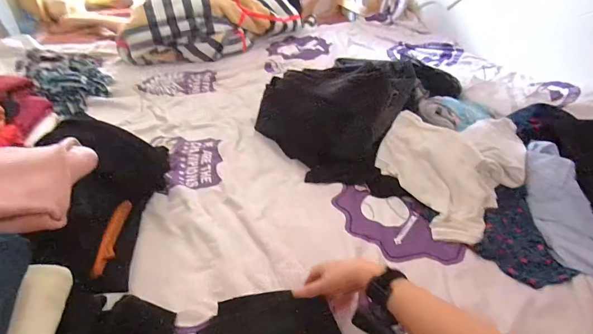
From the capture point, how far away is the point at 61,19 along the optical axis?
6.021 feet

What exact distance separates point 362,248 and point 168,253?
0.361 m

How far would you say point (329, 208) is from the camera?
2.448ft

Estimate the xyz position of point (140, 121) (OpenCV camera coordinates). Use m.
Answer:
(-0.467, -0.137, 1.042)

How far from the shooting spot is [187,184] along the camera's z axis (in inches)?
32.52

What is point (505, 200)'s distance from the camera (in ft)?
2.343

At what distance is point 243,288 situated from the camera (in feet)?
1.949

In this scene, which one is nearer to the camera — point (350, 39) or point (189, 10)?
point (189, 10)

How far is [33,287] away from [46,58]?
1267 mm

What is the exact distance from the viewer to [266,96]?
39.07 inches

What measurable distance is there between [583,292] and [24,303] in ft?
2.600

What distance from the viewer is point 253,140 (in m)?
0.971

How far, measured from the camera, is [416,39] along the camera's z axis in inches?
63.83

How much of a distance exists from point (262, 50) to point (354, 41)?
0.407 m

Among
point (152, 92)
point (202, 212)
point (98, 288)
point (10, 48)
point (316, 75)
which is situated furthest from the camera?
point (10, 48)

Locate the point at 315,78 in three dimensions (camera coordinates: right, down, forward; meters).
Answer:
(0.050, -0.237, 0.928)

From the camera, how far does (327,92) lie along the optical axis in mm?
907

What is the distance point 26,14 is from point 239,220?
1.931 meters

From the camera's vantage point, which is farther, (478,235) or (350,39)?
(350,39)

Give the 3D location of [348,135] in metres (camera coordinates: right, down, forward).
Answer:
(0.133, -0.081, 0.895)

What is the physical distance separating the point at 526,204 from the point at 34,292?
2.748 feet

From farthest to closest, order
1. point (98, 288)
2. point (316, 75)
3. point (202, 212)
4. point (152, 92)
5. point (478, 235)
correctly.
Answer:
point (152, 92) > point (316, 75) > point (202, 212) > point (478, 235) > point (98, 288)

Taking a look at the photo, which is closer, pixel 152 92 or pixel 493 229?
pixel 493 229
